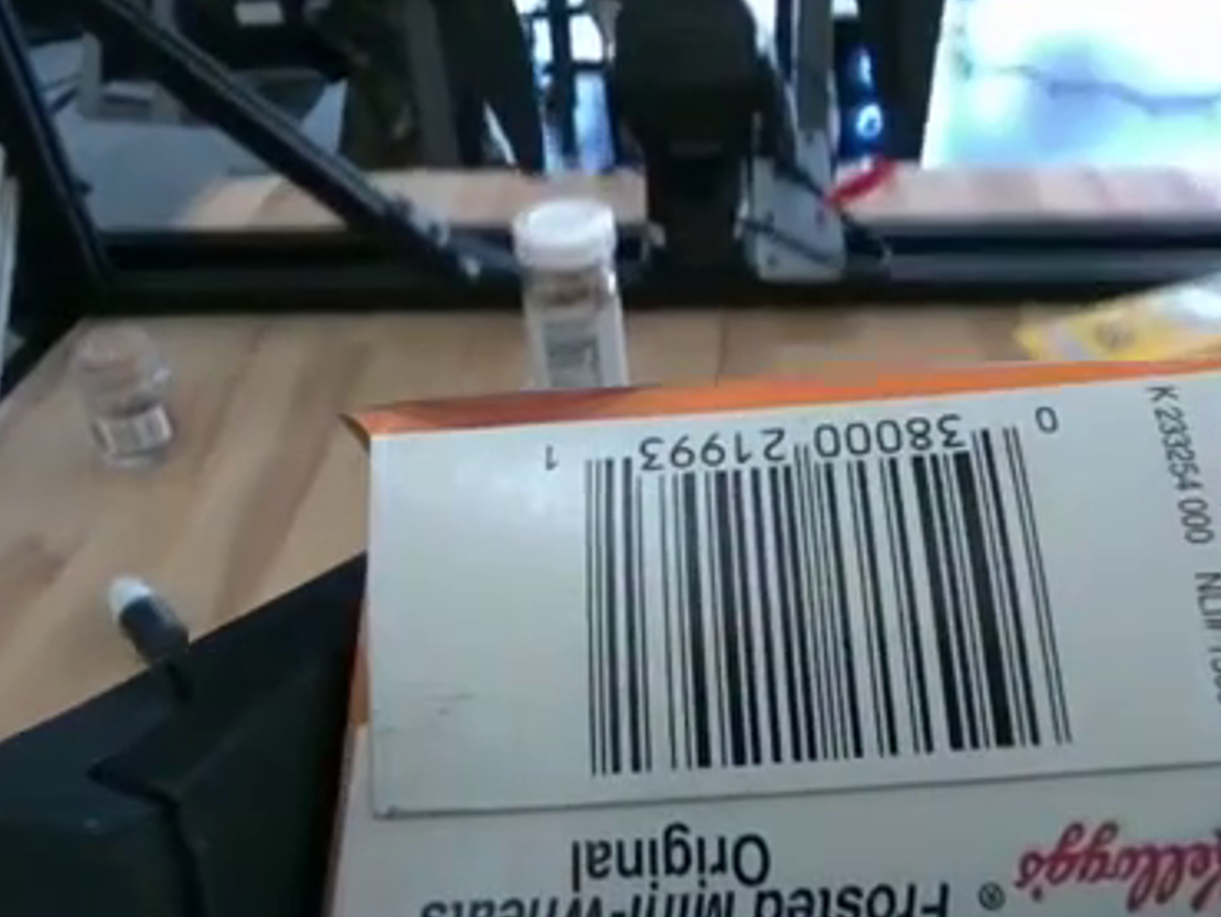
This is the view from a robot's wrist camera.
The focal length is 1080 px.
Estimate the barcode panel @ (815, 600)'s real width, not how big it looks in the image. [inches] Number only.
0.8
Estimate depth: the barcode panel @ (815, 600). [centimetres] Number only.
7.3
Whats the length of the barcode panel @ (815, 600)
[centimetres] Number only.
3.1
